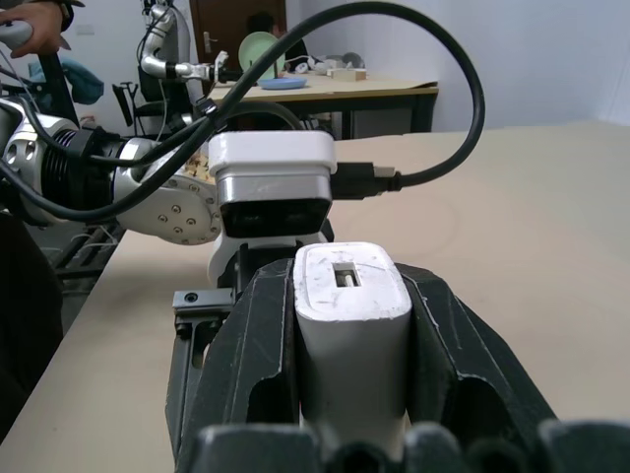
Between the charger and pixel <398, 172>, which is further from where the shot was taken?
Answer: Pixel <398, 172>.
i need the depth for pixel <209, 185>
Round it.
Answer: 23 centimeters.
How far away from the viewer does pixel <378, 275> sit? Round it.
Answer: 8 centimeters.
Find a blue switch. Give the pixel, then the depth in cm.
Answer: Not visible.
